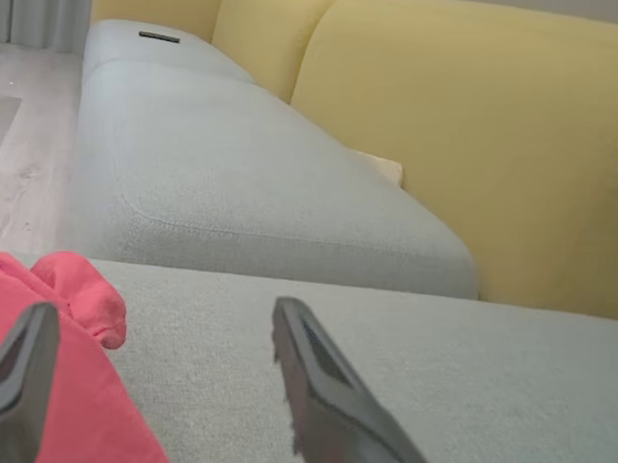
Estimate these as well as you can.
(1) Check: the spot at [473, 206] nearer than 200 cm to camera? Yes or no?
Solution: yes
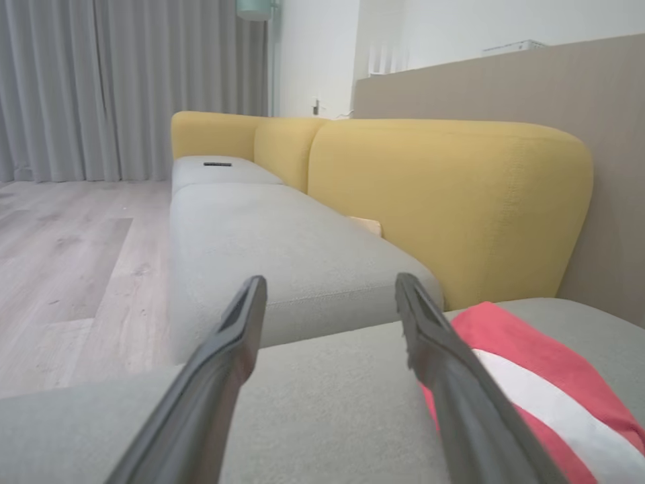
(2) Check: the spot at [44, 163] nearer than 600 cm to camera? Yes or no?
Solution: yes
